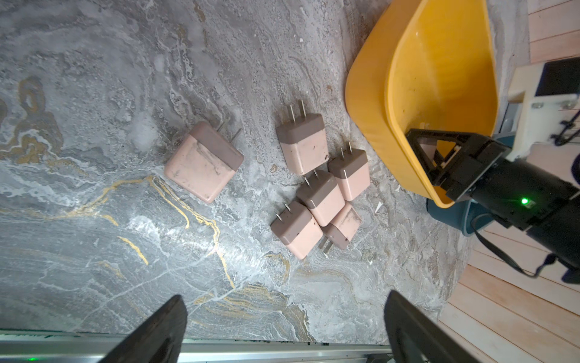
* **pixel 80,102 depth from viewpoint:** 127 millimeters.
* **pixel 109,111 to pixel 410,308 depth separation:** 55 millimeters.
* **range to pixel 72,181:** 133 millimeters.
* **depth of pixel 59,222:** 135 millimeters.
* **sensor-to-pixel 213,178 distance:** 152 millimeters.
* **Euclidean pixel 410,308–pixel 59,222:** 208 millimeters.
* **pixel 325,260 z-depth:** 277 millimeters.
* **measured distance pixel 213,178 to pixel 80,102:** 90 millimeters.
